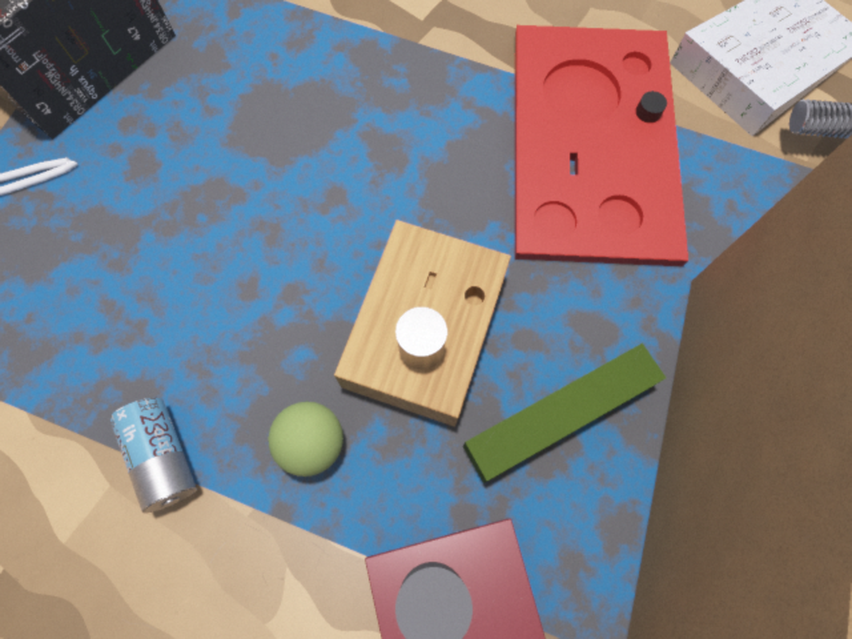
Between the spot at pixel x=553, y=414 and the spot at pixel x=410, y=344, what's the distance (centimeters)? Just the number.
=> 8.3
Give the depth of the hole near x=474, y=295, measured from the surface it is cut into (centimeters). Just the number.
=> 1.3
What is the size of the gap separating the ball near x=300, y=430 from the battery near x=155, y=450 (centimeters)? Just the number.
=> 4.1
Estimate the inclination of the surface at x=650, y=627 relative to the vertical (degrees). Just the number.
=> 0
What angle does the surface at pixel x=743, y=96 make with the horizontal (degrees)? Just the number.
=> 90
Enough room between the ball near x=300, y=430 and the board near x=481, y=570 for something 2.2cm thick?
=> Yes
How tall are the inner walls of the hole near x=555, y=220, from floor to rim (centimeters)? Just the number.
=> 0.4
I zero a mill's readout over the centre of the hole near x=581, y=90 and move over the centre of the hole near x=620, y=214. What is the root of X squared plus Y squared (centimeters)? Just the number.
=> 8.7
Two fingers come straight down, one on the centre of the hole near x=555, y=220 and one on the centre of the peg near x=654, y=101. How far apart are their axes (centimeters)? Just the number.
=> 9.6
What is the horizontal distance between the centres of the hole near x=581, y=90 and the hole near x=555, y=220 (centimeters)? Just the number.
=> 9.2
